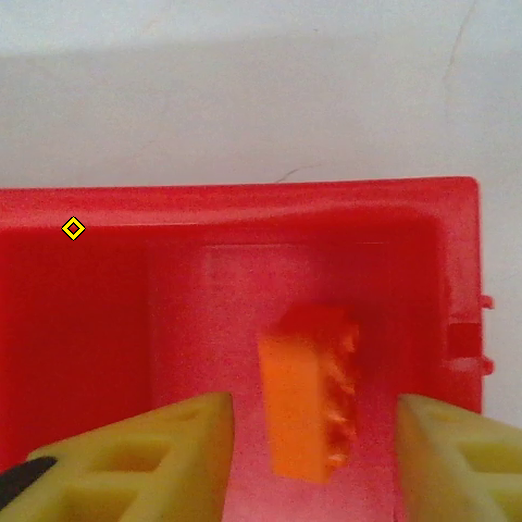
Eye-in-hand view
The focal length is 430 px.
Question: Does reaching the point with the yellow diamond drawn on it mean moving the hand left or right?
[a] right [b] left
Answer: b

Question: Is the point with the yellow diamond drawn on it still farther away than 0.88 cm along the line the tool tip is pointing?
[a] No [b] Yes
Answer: b

